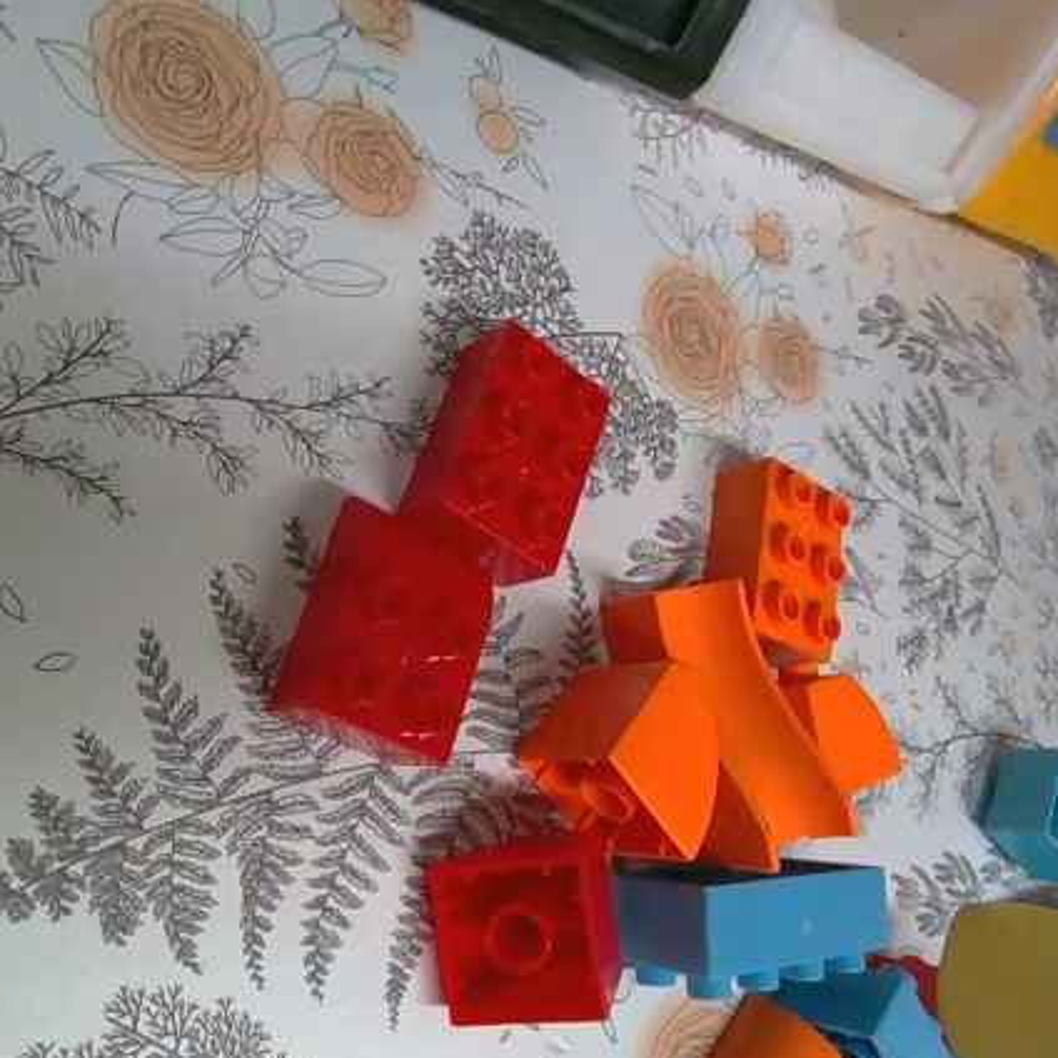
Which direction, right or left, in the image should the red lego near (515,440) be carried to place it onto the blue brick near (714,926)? right
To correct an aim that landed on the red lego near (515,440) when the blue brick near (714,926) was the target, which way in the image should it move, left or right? right
